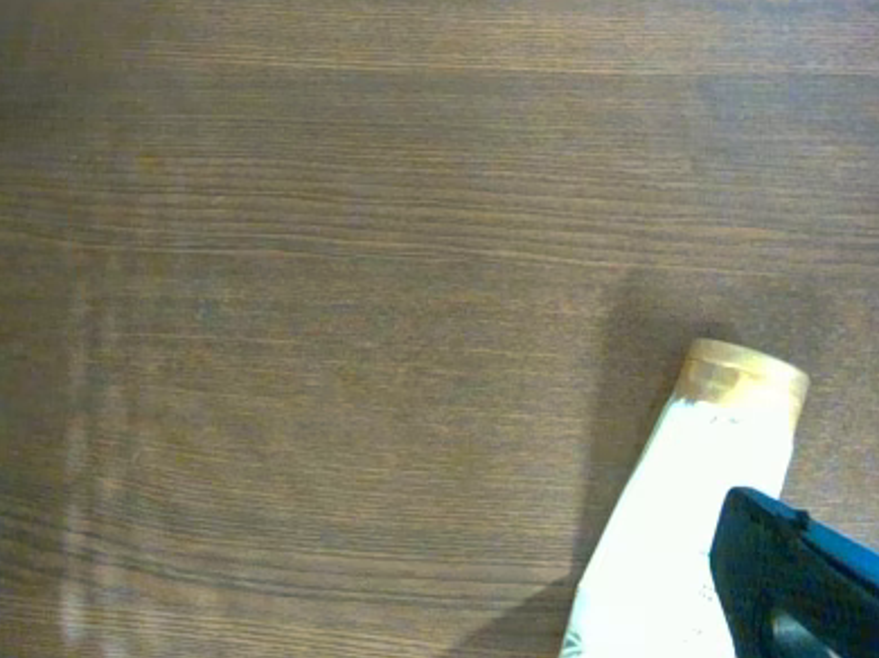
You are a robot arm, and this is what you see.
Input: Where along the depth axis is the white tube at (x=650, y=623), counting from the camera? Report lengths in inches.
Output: 11.7 inches, roughly.
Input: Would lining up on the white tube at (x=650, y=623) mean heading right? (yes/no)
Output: Yes.
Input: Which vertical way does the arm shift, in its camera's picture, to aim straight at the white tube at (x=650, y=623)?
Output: Move the hand down.
